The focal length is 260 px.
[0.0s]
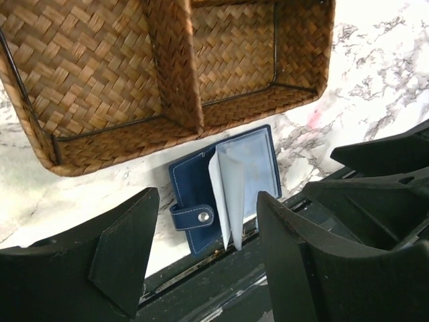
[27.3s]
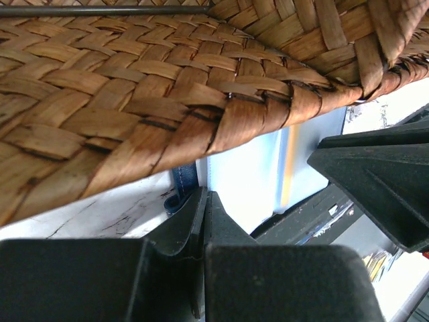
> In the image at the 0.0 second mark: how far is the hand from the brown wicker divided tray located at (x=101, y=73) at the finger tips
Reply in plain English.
Straight-line range from the fingertips to the brown wicker divided tray located at (x=101, y=73): 151 millimeters.
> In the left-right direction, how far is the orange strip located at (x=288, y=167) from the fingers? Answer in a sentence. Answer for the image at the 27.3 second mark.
The off-center distance of the orange strip located at (x=288, y=167) from the gripper centerline is 62 millimeters right.
